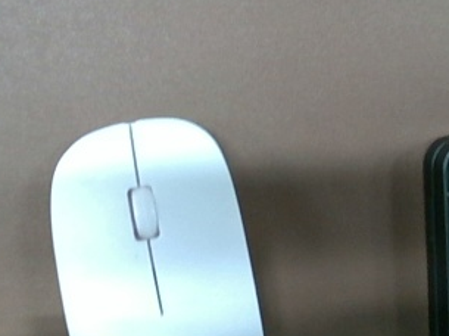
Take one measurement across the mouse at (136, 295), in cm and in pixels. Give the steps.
Actual size ≈ 6.0 cm
Opposite edges: (63, 310), (252, 272)
Size in pixels = √((252 - 63)² + (310 - 272)²) = 193 px
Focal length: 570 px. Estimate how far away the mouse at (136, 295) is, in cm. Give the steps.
Depth = focal length × actual size / size in pixels = 570 × 6.0 / 193 = 17.7 cm
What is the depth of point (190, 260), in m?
0.176
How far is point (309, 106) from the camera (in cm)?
19.1
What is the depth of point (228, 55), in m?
0.189
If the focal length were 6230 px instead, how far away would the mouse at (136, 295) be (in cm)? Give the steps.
Depth = focal length × actual size / size in pixels = 6230 × 6.0 / 193 = 193.7 cm
